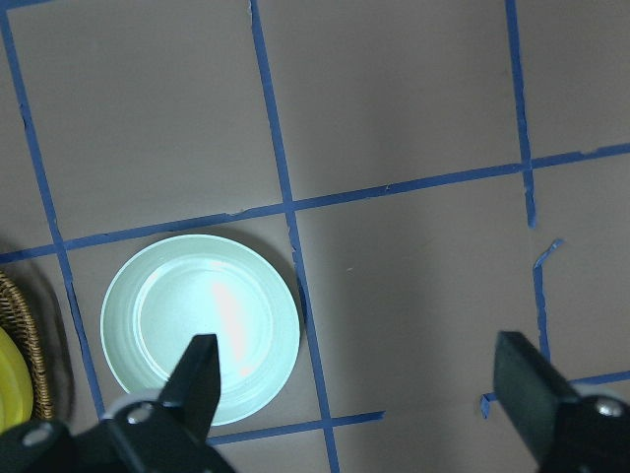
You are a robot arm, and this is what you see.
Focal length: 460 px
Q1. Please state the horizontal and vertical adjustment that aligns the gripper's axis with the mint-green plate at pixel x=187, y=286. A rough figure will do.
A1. left 16 centimetres and down 8 centimetres

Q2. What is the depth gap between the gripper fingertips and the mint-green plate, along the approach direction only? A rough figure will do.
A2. 30 centimetres

